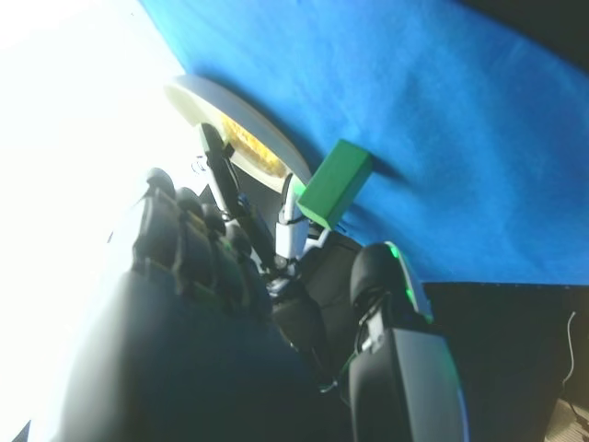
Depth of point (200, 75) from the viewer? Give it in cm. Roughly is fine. The depth is 25 cm.
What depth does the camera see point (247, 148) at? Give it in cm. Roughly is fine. Point (247, 148) sits about 37 cm away.
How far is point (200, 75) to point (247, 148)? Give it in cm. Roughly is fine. I get 13 cm.
